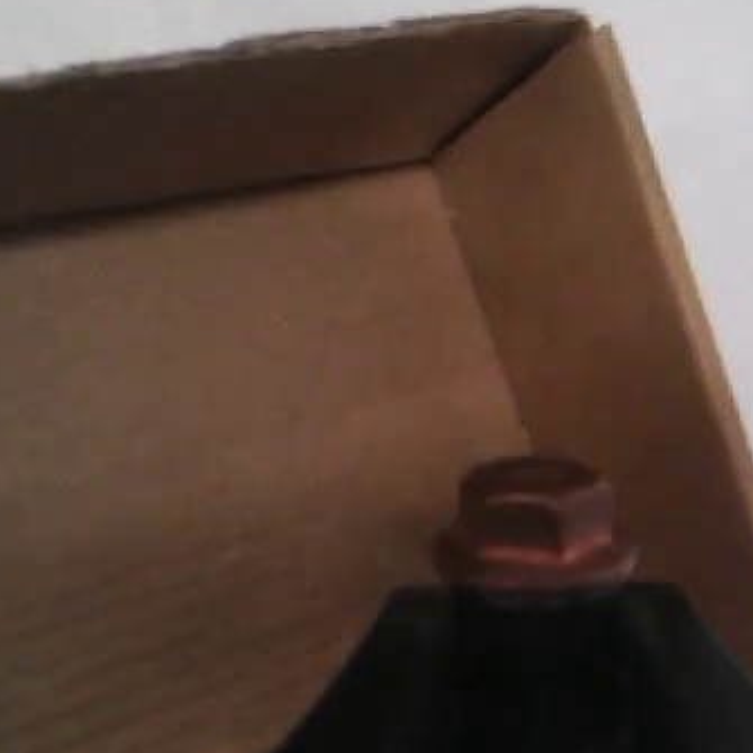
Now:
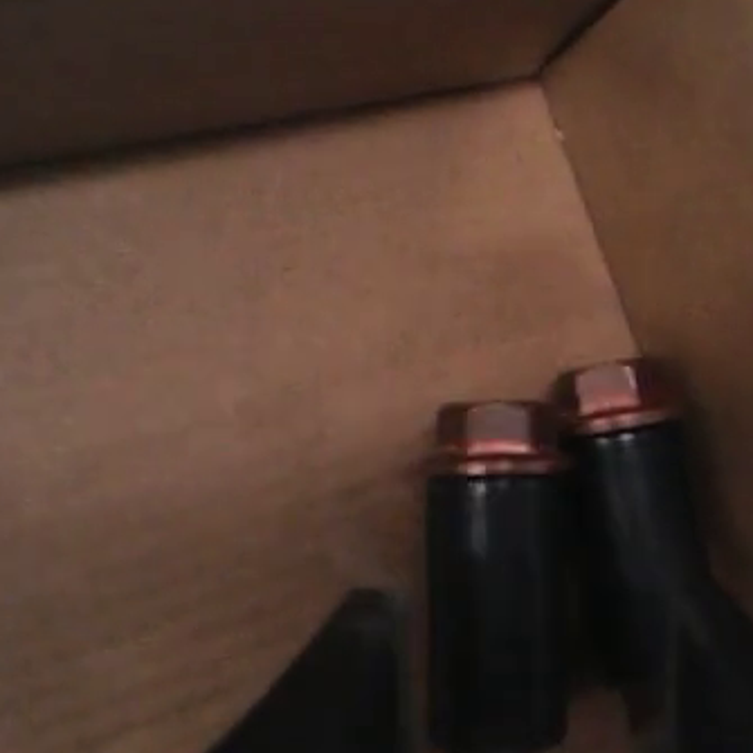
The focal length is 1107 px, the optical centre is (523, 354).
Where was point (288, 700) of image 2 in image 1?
on the gripper
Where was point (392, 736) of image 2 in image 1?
on the gripper
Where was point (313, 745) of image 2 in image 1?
on the gripper
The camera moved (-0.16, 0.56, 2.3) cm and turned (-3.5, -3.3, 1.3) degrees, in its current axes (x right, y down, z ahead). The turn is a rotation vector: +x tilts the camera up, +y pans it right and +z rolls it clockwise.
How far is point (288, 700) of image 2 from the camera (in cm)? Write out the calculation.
Same point in image 1: it moves with the camera, so can't triangulate
Depth by eye ≈ 9.1 cm
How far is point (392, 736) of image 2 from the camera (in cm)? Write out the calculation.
Same point in image 1: it moves with the camera, so can't triangulate
Depth by eye ≈ 10.3 cm
